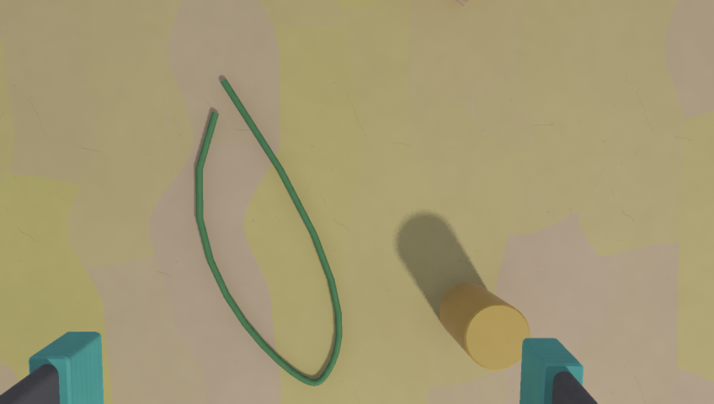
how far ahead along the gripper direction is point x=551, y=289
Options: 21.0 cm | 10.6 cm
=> 21.0 cm
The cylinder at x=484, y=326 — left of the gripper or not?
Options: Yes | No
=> No
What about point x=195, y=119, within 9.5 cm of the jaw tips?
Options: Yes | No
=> No
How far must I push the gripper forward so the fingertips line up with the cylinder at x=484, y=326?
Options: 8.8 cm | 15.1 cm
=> 15.1 cm
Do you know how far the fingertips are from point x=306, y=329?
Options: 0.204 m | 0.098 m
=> 0.204 m
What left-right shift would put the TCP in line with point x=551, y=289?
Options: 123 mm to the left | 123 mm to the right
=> 123 mm to the right
